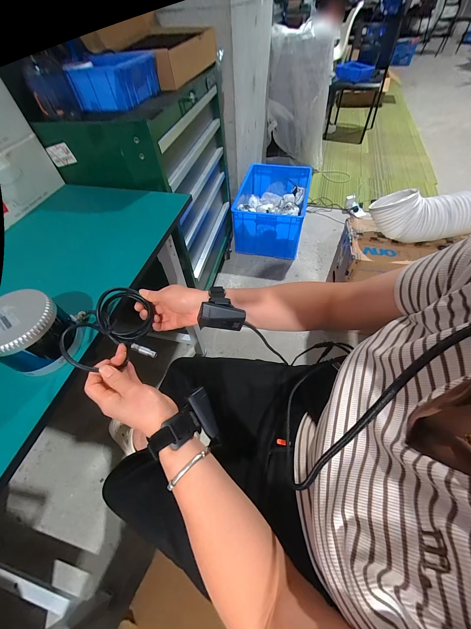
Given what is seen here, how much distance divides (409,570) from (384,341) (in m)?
0.180

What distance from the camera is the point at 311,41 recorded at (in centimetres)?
144.6

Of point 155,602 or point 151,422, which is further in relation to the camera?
point 155,602

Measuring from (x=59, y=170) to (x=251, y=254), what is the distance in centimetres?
108.8

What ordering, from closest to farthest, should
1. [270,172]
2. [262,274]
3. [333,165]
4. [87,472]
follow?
[87,472] → [262,274] → [270,172] → [333,165]

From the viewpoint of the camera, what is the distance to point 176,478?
0.926 ft

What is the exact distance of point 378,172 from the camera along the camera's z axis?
2.058m

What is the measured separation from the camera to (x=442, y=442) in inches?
6.51

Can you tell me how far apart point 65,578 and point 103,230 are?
103.7cm

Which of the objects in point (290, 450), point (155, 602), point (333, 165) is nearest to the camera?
point (290, 450)

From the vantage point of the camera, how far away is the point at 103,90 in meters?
0.621

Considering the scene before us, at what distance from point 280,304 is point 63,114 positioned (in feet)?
2.309

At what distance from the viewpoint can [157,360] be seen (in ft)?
3.740

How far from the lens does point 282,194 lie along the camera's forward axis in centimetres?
179.2

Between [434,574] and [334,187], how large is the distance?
7.584 feet

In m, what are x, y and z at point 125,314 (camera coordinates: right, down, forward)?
(-0.290, 0.001, 0.639)

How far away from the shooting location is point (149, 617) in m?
0.551

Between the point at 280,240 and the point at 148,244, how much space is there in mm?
983

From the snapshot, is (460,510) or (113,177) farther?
(113,177)

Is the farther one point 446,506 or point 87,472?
point 87,472

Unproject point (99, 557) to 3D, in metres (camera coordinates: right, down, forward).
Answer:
(-0.432, 0.773, 0.773)

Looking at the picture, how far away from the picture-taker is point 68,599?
0.647 metres

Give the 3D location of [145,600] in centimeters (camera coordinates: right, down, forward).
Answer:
(-21.2, 67.7, 57.5)
